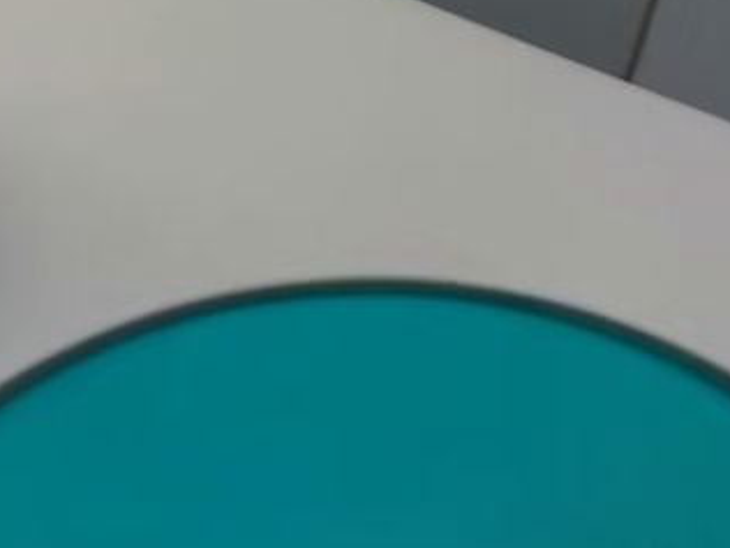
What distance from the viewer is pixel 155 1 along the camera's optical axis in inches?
15.56

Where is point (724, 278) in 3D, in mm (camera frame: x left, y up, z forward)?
(-87, -1, 347)

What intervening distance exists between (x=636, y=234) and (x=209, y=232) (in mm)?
106

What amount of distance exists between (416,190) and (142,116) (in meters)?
0.07

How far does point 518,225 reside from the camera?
1.154ft

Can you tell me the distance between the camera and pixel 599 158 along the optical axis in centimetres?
37.2

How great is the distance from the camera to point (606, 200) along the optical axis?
36.1 centimetres

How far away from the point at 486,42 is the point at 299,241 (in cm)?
9.5

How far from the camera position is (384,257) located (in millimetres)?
339

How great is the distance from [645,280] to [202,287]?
0.11m

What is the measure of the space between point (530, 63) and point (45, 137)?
13.4 cm

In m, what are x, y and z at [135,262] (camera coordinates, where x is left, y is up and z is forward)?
(0.054, 0.003, 0.330)

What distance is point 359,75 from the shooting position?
0.38m

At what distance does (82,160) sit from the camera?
351 mm

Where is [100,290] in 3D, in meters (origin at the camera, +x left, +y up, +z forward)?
(0.061, -0.004, 0.323)

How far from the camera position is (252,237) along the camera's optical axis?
340 mm

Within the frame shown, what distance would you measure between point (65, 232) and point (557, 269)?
4.68 inches

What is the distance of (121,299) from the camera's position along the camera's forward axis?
0.32m
